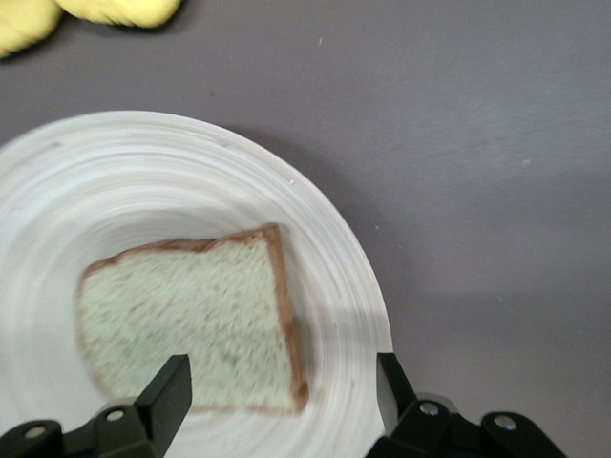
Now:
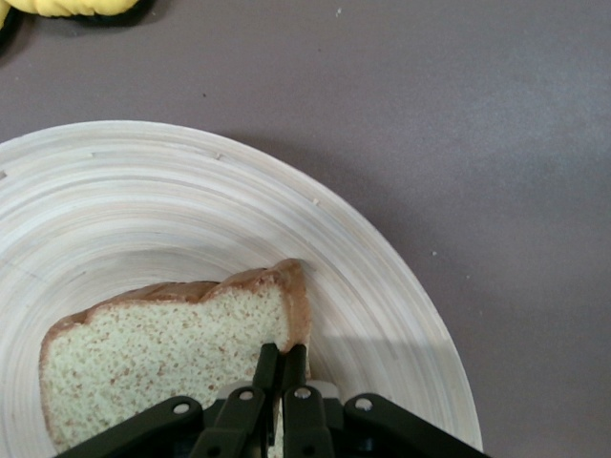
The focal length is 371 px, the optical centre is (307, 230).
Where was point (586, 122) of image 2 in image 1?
[488, 141]
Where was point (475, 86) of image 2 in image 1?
[415, 107]
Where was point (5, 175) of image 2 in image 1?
[59, 144]
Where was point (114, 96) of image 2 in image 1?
[139, 88]
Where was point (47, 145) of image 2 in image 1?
[96, 125]
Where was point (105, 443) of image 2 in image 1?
on the gripper
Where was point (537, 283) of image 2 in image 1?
[447, 254]
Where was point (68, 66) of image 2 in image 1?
[103, 60]
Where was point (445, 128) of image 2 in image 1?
[391, 136]
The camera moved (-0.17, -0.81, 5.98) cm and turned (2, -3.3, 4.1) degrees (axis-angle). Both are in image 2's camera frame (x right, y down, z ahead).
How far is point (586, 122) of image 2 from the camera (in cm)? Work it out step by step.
Same point in image 1: (488, 141)
Lens distortion: small
With the camera's turn undone = (488, 141) rotated by (-2, 3.3, -4.1) degrees = (507, 138)
Shift in x = 507 - 586 = -79 px
Pixels from centre = 507 - 307 = 200 px
Depth = (focal length * move right - pixels from centre * move ahead) / shift = (371 * (-0.17) - 200 * 5.98) / (-79) = (-63.07 - 1196) / (-79) = -1259.07 / (-79) = 15.9 cm
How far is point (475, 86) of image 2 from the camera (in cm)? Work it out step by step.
Same point in image 1: (415, 107)
Lens distortion: small
With the camera's turn undone = (415, 107) rotated by (-2, 3.3, -4.1) degrees = (428, 111)
Shift in x = 428 - 475 = -47 px
Pixels from centre = 428 - 307 = 121 px
Depth = (focal length * move right - pixels from centre * move ahead) / shift = (371 * (-0.17) - 121 * 5.98) / (-47) = (-63.07 - 723.58) / (-47) = -786.65 / (-47) = 16.7 cm
